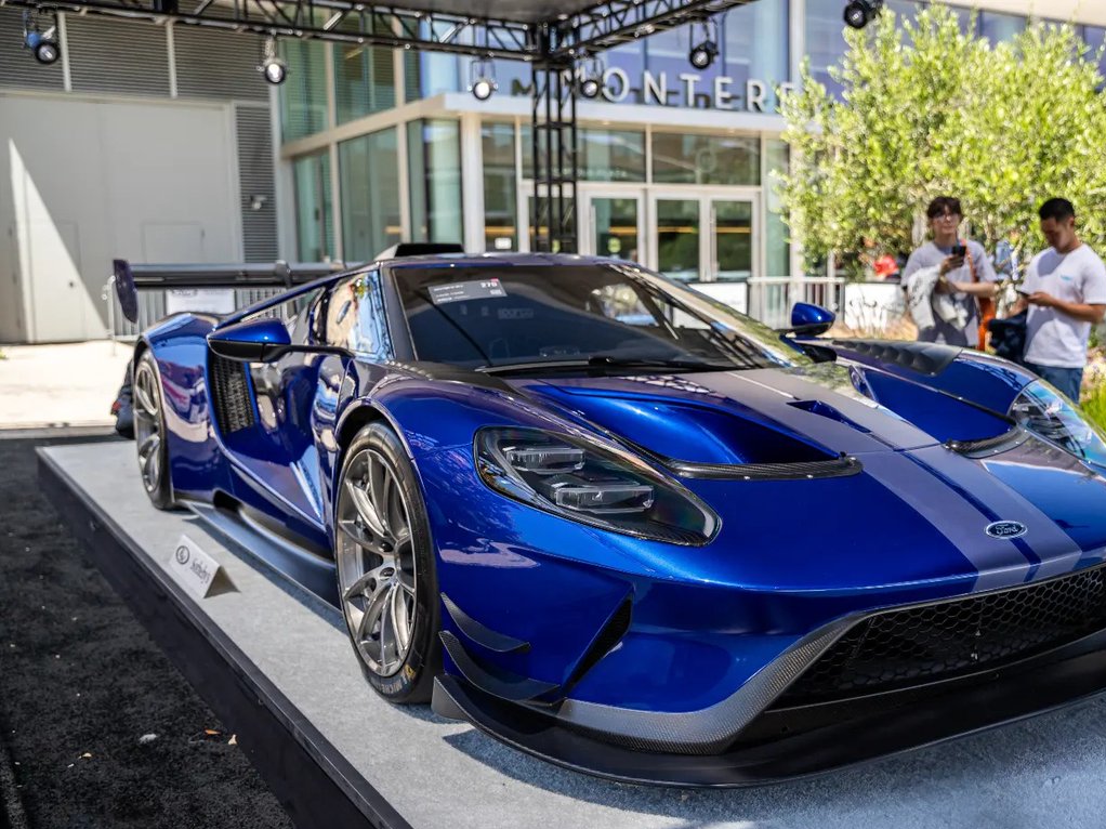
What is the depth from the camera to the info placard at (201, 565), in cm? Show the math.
Edge pixels: (180, 536), (236, 592)
Physical size parallel to the image plane: about 25.9 cm
Size in the image = sqrt((236 - 180)^2 + (592 - 536)^2) = 79 px
Focal length: about 1120 px
Depth = focal length * physical size / size in the image = 1120 * 25.9 / 79 = 367.2 cm
